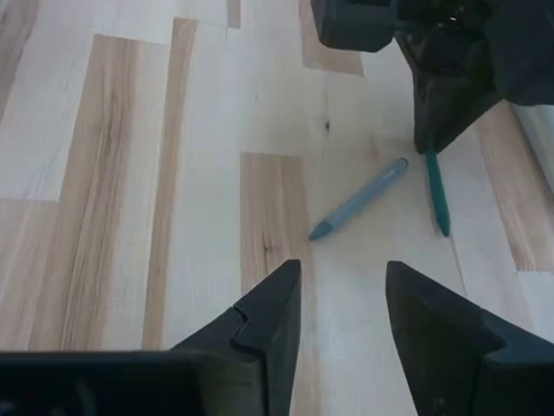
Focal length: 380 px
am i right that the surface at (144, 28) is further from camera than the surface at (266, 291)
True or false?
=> true
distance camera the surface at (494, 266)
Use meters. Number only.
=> 0.227
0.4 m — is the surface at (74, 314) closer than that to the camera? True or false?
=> true
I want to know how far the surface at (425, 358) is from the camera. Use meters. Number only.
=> 0.076
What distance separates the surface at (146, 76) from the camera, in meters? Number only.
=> 0.231
